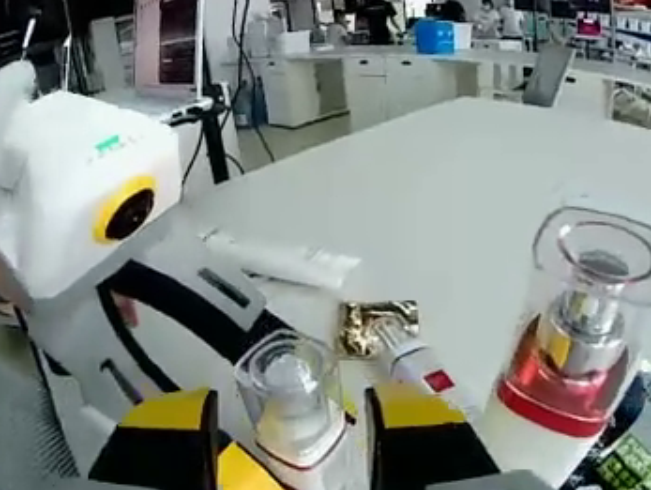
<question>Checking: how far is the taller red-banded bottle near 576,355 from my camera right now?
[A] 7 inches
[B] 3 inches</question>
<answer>[B]</answer>
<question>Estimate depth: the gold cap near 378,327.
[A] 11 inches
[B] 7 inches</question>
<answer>[A]</answer>
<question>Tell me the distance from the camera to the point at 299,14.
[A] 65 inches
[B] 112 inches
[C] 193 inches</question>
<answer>[C]</answer>
